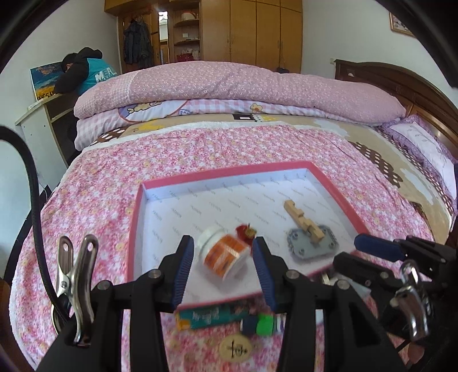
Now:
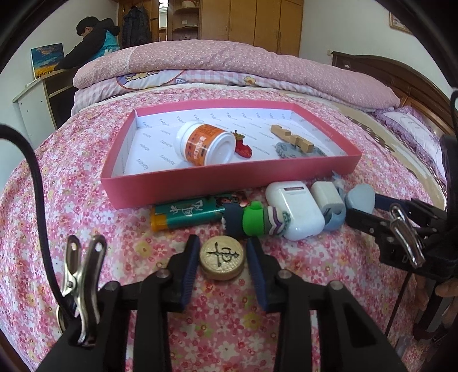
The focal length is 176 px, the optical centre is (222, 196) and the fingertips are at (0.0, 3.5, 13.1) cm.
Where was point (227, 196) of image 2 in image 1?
[240, 303]
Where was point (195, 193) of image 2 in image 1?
[212, 304]
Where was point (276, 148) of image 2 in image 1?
[287, 236]
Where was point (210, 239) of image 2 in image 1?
[227, 338]
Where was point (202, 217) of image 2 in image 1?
[219, 322]
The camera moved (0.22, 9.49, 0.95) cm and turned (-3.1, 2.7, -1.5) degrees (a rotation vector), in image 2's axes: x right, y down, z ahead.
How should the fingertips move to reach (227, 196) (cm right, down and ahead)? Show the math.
Match in image 1: (240, 303)
Lens distortion: too large to triangulate
Depth ≈ 14.3 cm
Right of the camera = (x - centre x) * depth / focal length = (227 - 222) * 14.3 / 176 = 0.4 cm
Down from the camera = (y - centre y) * depth / focal length = (196 - 196) * 14.3 / 176 = 0.0 cm
From the fingertips = (right, down, depth) - fingertips = (0.4, 0.0, 14.3) - (0.0, 3.5, 13.1) = (0.4, -3.5, 1.2) cm
Is that point where the fingertips would close? no
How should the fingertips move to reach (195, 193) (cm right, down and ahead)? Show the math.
Match in image 1: (212, 304)
Lens distortion: too large to triangulate
Depth ≈ 13.6 cm
Right of the camera = (x - centre x) * depth / focal length = (195 - 222) * 13.6 / 176 = -2.1 cm
Down from the camera = (y - centre y) * depth / focal length = (193 - 196) * 13.6 / 176 = -0.2 cm
From the fingertips = (right, down, depth) - fingertips = (-2.1, -0.2, 13.6) - (0.0, 3.5, 13.1) = (-2.1, -3.7, 0.5) cm
Is that point where the fingertips would close? no
